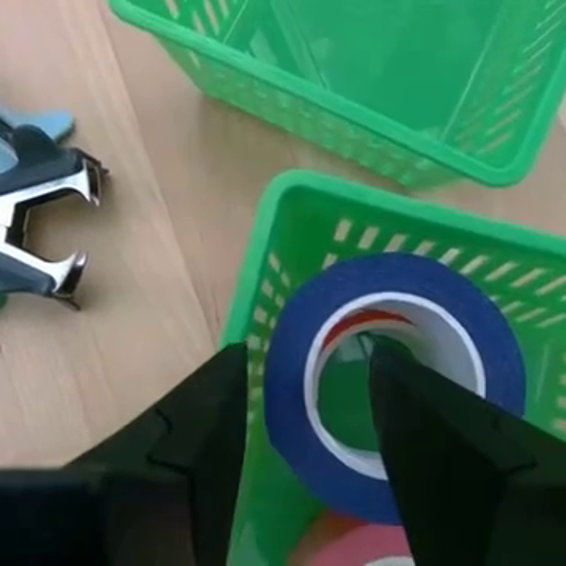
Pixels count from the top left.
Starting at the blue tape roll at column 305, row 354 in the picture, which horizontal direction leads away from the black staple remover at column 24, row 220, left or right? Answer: Right
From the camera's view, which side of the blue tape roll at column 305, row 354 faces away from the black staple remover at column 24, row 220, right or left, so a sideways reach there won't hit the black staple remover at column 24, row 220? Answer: Right
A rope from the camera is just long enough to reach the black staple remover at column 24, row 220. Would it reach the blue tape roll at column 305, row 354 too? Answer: Yes
